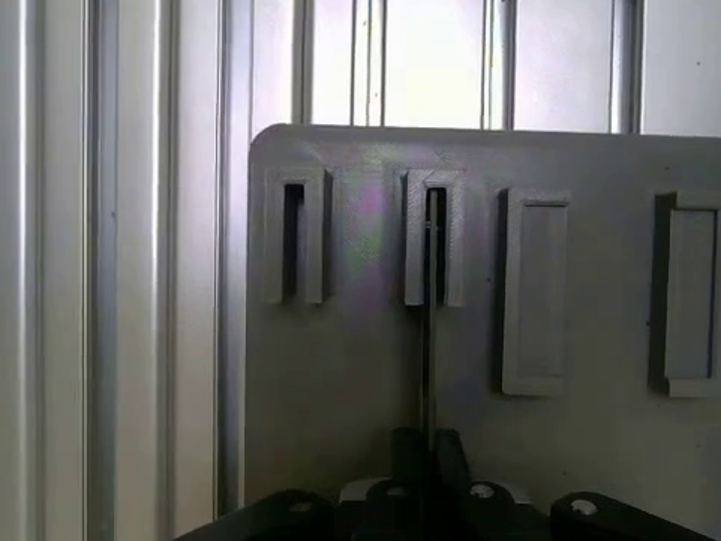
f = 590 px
How far into the scene is the grey fixture plate at column 354, row 394, counting from the camera?
Looking through the camera, the grey fixture plate at column 354, row 394 is about 17.3 centimeters away.
How far is the point at column 594, row 246 from the grey fixture plate at column 354, row 394?
Straight-line distance, the point at column 594, row 246 to the grey fixture plate at column 354, row 394: 8.3 centimeters.
So how far away from us is the point at column 549, row 240 in this picture?
As far as I can tell, the point at column 549, row 240 is 16.3 centimeters from the camera.
What's the camera's distance to the point at column 361, row 69?
The point at column 361, row 69 appears at a camera distance of 18.0 centimeters.
Distance from camera to the point at column 594, row 246: does it exceed 8 centimeters? Answer yes or no.
yes
